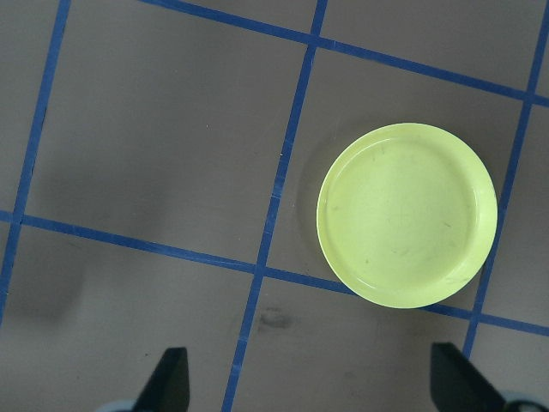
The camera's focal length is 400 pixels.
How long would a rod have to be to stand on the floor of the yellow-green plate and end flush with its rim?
1.2 cm

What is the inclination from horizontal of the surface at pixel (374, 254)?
1 degree

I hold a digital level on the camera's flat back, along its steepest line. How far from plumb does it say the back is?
85 degrees

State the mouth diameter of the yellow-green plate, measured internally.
17.4 cm

